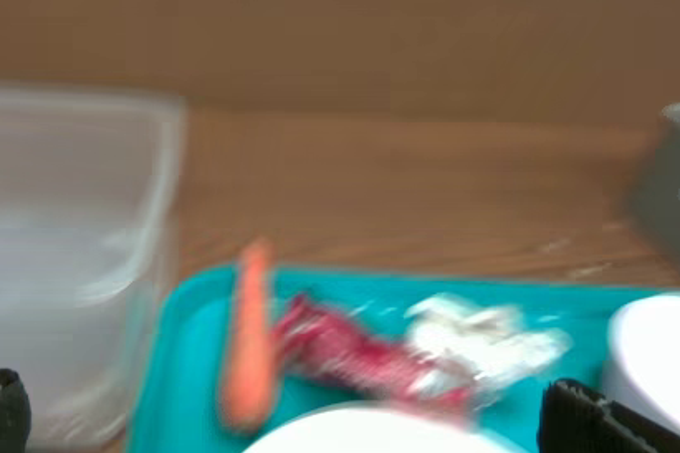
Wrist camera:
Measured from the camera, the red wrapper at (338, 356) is 11.6 in away.
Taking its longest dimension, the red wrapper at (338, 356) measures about 4.3 in.
